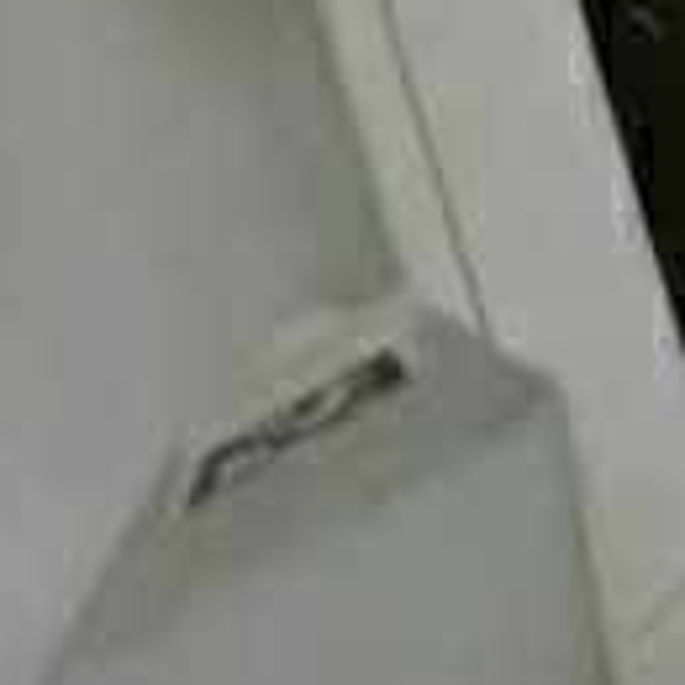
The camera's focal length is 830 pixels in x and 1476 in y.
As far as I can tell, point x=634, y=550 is 10.9cm from the camera.
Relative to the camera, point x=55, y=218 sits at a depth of 13.6cm.
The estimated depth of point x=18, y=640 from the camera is 14.1cm.
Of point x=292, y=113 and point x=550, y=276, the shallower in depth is point x=550, y=276.
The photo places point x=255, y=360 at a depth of 13.6cm.
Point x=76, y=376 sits 13.8cm from the camera.
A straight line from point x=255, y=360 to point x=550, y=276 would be 5.1cm long.
